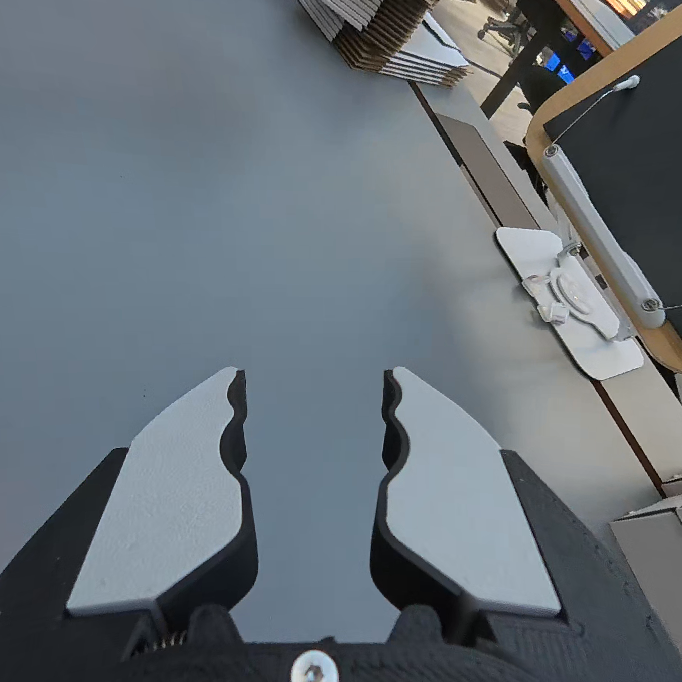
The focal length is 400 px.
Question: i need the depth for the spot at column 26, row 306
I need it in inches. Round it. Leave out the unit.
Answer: 9

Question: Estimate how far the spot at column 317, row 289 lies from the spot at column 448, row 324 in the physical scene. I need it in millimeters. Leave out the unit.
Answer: 139

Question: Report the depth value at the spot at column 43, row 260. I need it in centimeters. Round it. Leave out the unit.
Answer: 24

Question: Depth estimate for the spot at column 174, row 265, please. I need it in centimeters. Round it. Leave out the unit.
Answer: 28

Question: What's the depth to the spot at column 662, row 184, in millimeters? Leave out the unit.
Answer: 412

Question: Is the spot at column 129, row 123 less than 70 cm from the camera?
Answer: yes

